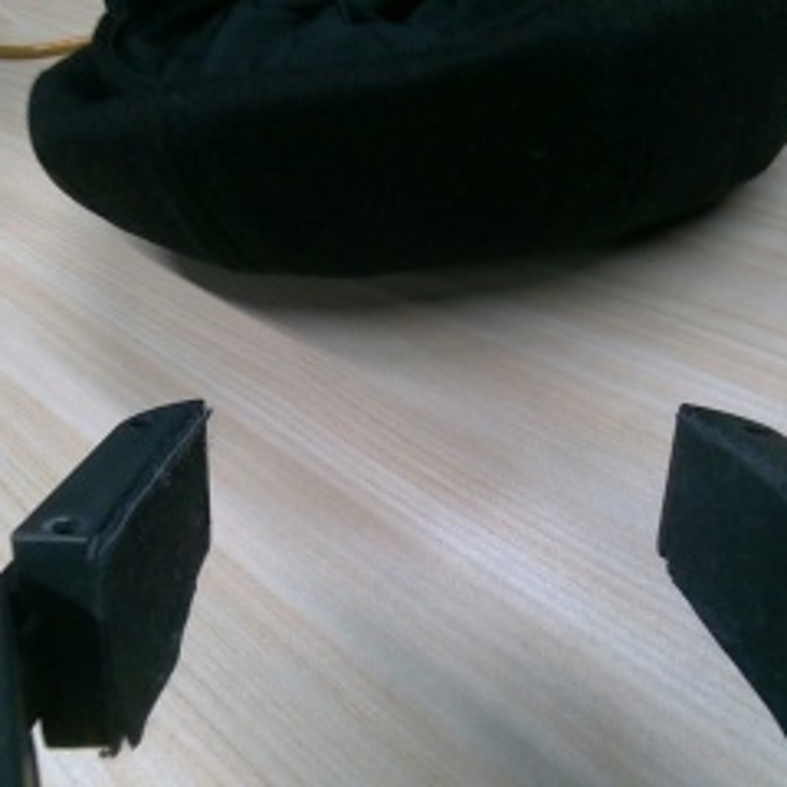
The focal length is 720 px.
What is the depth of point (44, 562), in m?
0.07
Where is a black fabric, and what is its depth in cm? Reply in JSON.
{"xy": [336, 139], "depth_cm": 14.7}
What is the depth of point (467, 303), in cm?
19.7
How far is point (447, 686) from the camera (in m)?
0.14
